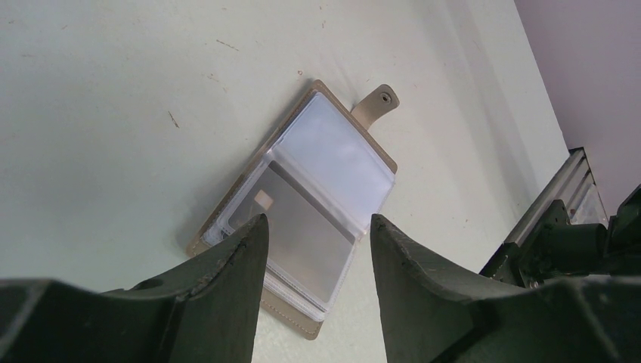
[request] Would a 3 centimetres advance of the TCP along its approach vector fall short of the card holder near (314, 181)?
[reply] yes
